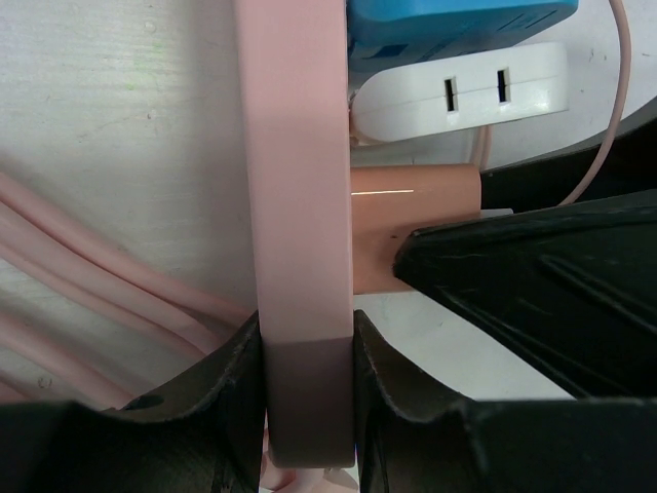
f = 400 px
(1) If the pink strip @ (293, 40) tows the white adapter behind it, which way is the pair heading in the image, left or right?
Solution: Left
(2) A tight bounding box around the white adapter must grow to also include the pink strip. Which side edge has to be pushed outward, the right or left one?
Solution: Left
